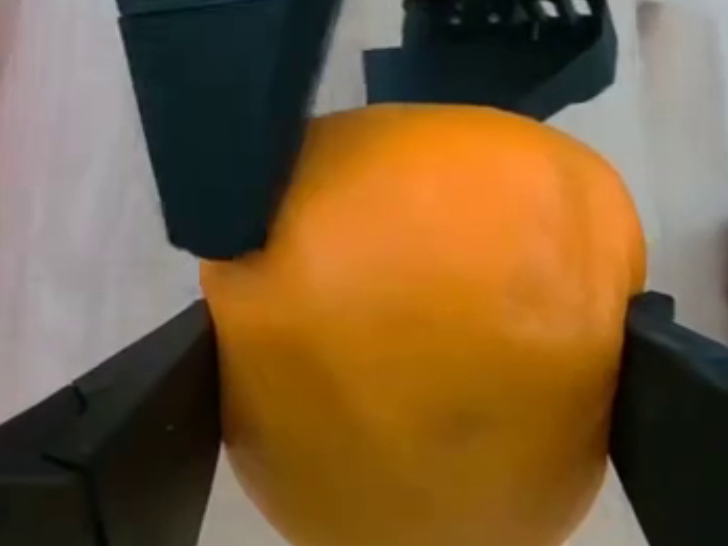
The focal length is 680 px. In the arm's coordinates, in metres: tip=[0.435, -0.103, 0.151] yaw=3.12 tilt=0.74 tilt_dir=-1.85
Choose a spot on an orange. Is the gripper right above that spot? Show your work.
Orange: at (431, 332)
Where the gripper would land: (402, 319)
Offset right in the image ≈ -0.004 m
Offset up in the image ≈ -0.006 m
Image right, in the arm's axes = (cos(yaw), sin(yaw)) = (cos(3.12), sin(3.12)) = (-1.000, 0.022)
Image up, in the arm's axes = (-sin(yaw), cos(yaw)) = (-0.022, -1.000)
Move = offset right × image right + offset up × image up = -0.004 × (-1.000, 0.022) + (-0.006) × (-0.022, -1.000) = (0.004, 0.006) m
Goal = tip + move = (0.435, -0.103) + (0.004, 0.006) = (0.439, -0.097) m
Distance to move = √(0.004² + 0.006²) = 0.007 m
Lined up (within 0.02 m)? 0.007 < 0.02, so yes
